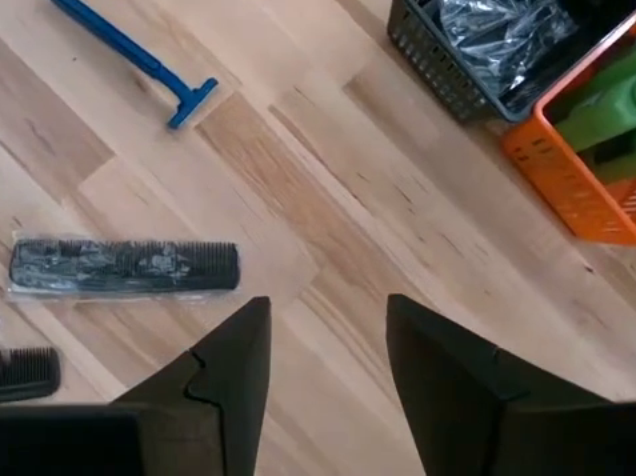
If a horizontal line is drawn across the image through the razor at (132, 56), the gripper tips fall below it.
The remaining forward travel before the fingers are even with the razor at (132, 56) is 182 millimeters.
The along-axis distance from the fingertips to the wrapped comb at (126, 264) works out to 129 millimeters.
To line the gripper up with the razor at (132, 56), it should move 107 millimeters to the left and 66 millimeters up.
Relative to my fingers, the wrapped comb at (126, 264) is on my left.
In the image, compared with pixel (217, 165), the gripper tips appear lower.
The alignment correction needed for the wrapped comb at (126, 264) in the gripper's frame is 107 millimeters to the left and 46 millimeters down.
